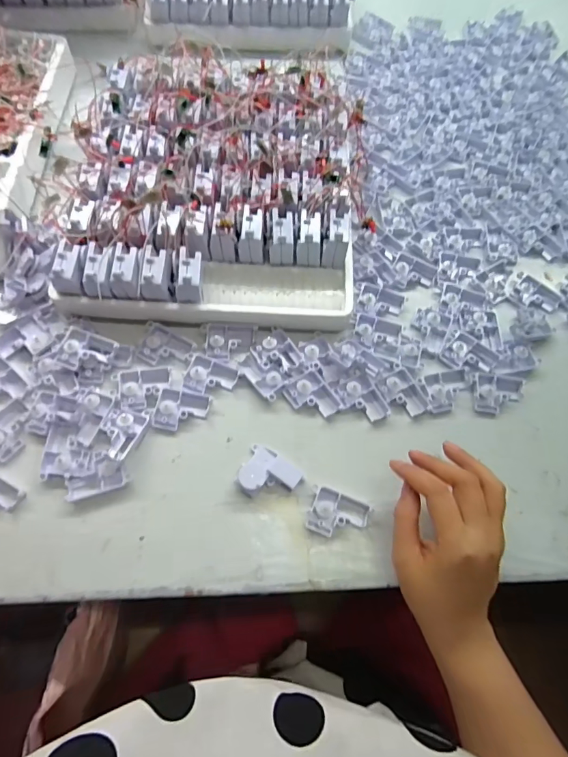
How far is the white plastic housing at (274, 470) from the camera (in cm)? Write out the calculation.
Edges: (237, 475), (303, 475)
Real size: about 5.5 cm
Size in pixels = 303 - 237 = 66 px
Focal length: about 440 px
Depth = focal length * real size / size in pixels = 440 * 5.5 / 66 = 36.7 cm
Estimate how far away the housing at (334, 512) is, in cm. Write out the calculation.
Edges: (310, 505), (365, 527)
Real size: about 4.8 cm
Size in pixels = sqrt((365 - 310)^2 + (527 - 505)^2) = 59 px
Depth = focal length * real size / size in pixels = 440 * 4.8 / 59 = 35.8 cm
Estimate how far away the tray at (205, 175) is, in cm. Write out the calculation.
Edges: (65, 200), (360, 200)
Real size: about 31.1 cm
Size in pixels = 360 - 65 = 295 px
Depth = focal length * real size / size in pixels = 440 * 31.1 / 295 = 46.4 cm
